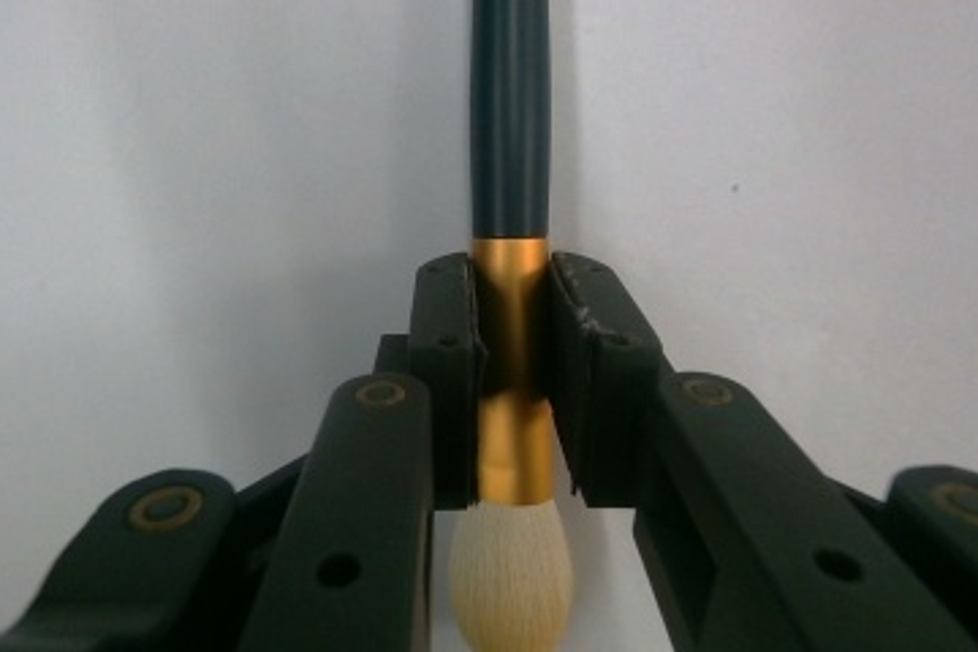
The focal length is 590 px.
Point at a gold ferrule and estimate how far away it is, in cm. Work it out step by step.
Location: (514, 430)
Edges: (510, 239), (517, 503)
Span in pixels = sqrt((517 - 510)^2 + (503 - 239)^2) = 264 px
Physical span: about 4.1 cm
Distance from the camera = focal length * physical span / span in pixels = 590 * 4.1 / 264 = 9.2 cm
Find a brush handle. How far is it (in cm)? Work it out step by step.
Location: (495, 96)
Edges: (471, 119), (547, 119)
Span in pixels = 547 - 471 = 76 px
Physical span: about 1.1 cm
Distance from the camera = focal length * physical span / span in pixels = 590 * 1.1 / 76 = 8.5 cm
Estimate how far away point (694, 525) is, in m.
0.064
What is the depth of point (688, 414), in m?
0.066
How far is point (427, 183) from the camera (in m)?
0.105
